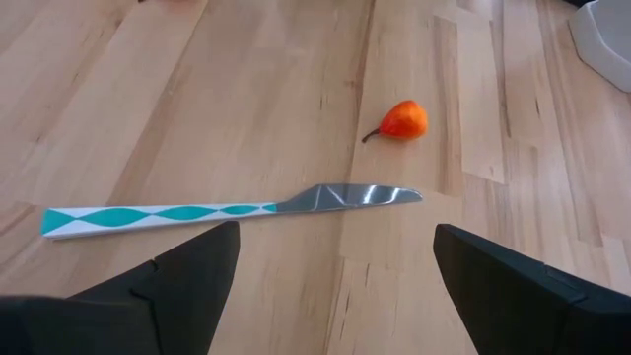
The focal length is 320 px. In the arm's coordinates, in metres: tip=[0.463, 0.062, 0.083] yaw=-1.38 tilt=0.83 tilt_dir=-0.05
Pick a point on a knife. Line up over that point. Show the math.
Knife: at (227, 208)
Going straight down, the gripper lands at: (290, 274)
Error right in the image ≈ -0.041 m
Error up in the image ≈ 0.034 m
Image right, in the arm's axes = (cos(yaw), sin(yaw)) = (cos(-1.38), sin(-1.38)) = (0.190, -0.982)
Image up, in the arm's axes = (-sin(yaw), cos(yaw)) = (0.982, 0.190)
Move = error right * image right + error up * image up = -0.041 * (0.190, -0.982) + 0.034 * (0.982, 0.190) = (0.026, 0.047) m
New position = tip + move = (0.463, 0.062) + (0.026, 0.047) = (0.489, 0.109) m
Distance to move = sqrt(0.026^2 + 0.047^2) = 0.054 m
Lined up before the move (within 0.02 m)? 0.054 >= 0.02, so no
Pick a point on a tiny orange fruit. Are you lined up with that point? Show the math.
Tiny orange fruit: at (403, 120)
Going straight down, the gripper lands at: (290, 274)
Error right in the image ≈ 0.075 m
Error up in the image ≈ 0.109 m
Image right, in the arm's axes = (cos(yaw), sin(yaw)) = (cos(-1.38), sin(-1.38)) = (0.190, -0.982)
Image up, in the arm's axes = (-sin(yaw), cos(yaw)) = (0.982, 0.190)
Move = error right * image right + error up * image up = 0.075 * (0.190, -0.982) + 0.109 * (0.982, 0.190) = (0.121, -0.053) m
New position = tip + move = (0.463, 0.062) + (0.121, -0.053) = (0.584, 0.009) m
Distance to move = sqrt(0.121^2 + (-0.053)^2) = 0.132 m
Lined up (within 0.02 m)? 0.132 >= 0.02, so no
